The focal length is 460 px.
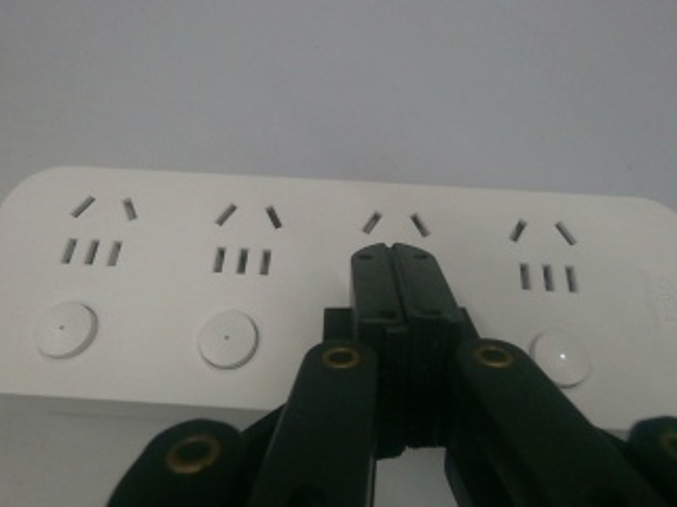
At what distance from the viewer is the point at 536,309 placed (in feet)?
0.40

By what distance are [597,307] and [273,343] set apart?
0.280 feet

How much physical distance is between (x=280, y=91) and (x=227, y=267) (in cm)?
10.0

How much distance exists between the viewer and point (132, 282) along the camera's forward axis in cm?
12.4

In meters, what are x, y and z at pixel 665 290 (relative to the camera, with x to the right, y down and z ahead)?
(0.088, 0.010, 0.123)

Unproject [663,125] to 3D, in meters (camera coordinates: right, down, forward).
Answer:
(0.134, -0.053, 0.187)

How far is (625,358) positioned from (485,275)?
4.0cm

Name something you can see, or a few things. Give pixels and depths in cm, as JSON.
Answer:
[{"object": "white power strip", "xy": [155, 307], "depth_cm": 12.1}]

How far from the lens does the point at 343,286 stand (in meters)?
0.12

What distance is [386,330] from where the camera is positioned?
7.4cm

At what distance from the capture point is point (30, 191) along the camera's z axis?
13.6cm

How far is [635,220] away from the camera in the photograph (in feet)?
0.43

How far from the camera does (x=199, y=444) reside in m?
0.06

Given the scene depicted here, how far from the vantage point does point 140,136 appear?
18.4cm

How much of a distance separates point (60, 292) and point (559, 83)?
0.669 ft

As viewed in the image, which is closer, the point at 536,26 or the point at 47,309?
the point at 47,309

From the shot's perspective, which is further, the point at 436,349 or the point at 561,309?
the point at 561,309
